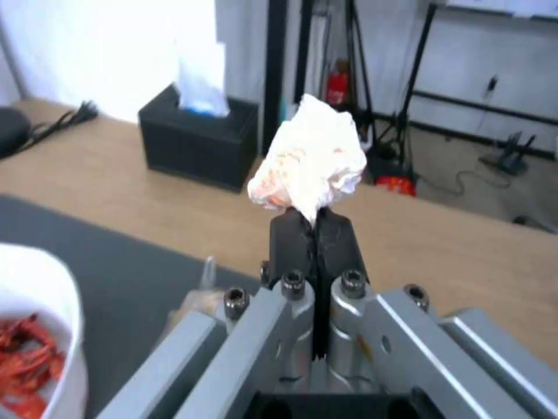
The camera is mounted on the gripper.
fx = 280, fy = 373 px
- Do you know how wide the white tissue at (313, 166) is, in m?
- ~0.040 m
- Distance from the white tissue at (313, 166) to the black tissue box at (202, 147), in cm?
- ~41.0 cm
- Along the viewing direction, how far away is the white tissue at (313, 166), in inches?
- ~4.9 in
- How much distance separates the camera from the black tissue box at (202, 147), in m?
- ~0.500 m
